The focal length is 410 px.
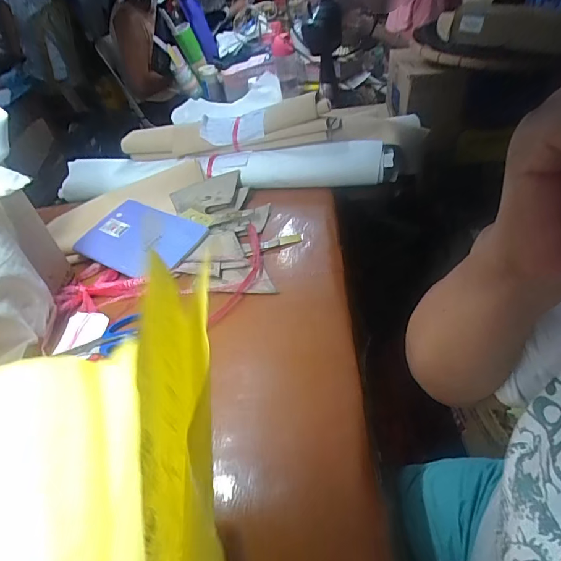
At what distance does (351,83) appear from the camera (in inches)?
54.81

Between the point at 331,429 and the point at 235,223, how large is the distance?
0.415m

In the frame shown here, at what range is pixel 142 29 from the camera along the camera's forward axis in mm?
1203

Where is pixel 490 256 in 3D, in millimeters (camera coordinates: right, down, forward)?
(103, -12, 199)

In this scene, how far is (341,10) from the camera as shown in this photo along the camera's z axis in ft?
4.229

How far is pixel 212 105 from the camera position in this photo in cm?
128.4

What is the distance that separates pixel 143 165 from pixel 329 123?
0.396 meters

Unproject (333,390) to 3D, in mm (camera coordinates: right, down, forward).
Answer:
(62, 129, 475)

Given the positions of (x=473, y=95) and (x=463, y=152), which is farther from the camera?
(x=463, y=152)

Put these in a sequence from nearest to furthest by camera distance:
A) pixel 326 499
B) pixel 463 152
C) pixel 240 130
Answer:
pixel 326 499, pixel 240 130, pixel 463 152

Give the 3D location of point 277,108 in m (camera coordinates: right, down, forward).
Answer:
(-0.007, -0.346, 0.817)

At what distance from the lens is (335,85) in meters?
1.324

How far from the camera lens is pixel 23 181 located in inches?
20.83

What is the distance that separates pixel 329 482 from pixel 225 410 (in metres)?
0.140

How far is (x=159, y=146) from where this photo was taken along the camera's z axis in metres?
0.822

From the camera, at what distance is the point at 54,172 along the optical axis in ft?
5.722

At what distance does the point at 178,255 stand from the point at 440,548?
534mm

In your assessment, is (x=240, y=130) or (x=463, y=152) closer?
(x=240, y=130)

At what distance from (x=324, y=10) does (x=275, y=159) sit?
62.9cm

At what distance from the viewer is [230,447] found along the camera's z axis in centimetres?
44.2

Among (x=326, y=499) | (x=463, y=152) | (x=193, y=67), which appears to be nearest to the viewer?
(x=326, y=499)

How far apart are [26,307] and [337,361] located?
409 millimetres

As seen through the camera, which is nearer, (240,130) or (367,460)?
(367,460)
